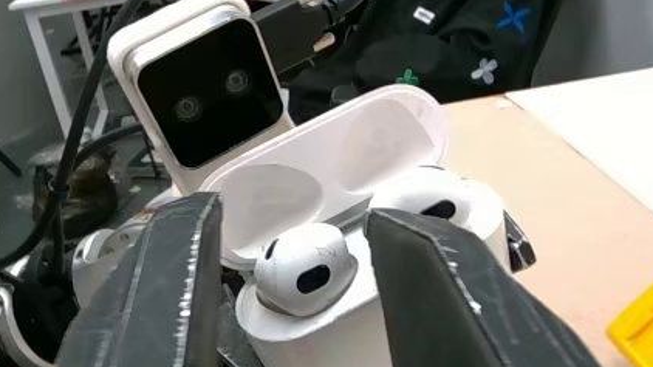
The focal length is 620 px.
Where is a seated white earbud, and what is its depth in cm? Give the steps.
Location: (304, 264)
Edge pixels: (257, 295), (348, 249)
Size in pixels = sqrt((348 - 257)^2 + (295 - 249)^2) = 102 px
True size: about 2.2 cm
Depth = focal length * true size / size in pixels = 620 * 2.2 / 102 = 13.4 cm
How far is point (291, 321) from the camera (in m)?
0.124
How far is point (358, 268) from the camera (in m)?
0.137
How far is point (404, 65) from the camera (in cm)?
94.1
